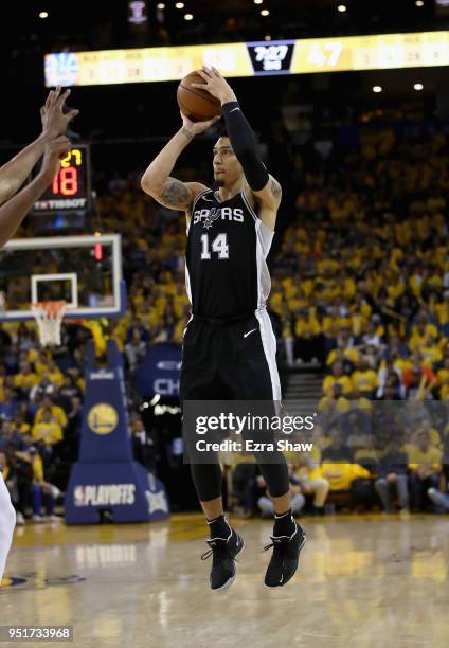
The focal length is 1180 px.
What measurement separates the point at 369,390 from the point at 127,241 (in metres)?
9.34

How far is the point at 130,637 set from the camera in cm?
754

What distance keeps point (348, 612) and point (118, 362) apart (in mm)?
9018

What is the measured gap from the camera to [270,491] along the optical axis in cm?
634

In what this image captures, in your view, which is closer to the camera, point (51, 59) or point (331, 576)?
point (331, 576)

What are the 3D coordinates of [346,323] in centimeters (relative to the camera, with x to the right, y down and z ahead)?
(206, -1, 1992)

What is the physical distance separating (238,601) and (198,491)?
280cm

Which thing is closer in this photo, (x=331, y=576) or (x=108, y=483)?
(x=331, y=576)

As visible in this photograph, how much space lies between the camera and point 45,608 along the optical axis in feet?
28.7

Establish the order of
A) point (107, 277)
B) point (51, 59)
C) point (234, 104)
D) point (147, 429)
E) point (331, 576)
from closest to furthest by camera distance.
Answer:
1. point (234, 104)
2. point (331, 576)
3. point (51, 59)
4. point (107, 277)
5. point (147, 429)

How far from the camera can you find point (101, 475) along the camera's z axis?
54.2 ft

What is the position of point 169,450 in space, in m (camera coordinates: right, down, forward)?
(-0.83, 1.93, 18.05)

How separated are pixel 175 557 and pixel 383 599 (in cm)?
358

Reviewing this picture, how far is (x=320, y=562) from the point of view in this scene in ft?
36.3

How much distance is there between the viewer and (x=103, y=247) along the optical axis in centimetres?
1528

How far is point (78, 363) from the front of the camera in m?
19.7

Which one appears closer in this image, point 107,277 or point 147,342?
point 107,277

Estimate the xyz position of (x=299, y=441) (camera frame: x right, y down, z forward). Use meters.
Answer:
(0.85, 1.33, 13.50)

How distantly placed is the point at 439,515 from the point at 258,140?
11.4m

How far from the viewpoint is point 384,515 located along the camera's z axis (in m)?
15.8

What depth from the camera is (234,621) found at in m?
8.04

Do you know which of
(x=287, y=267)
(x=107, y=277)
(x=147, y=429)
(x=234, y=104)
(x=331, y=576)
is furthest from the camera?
(x=287, y=267)

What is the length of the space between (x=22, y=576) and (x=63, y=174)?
17.6 ft
